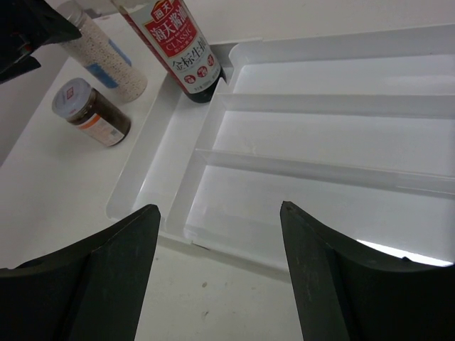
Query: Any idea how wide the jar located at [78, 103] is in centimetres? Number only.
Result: 5.7
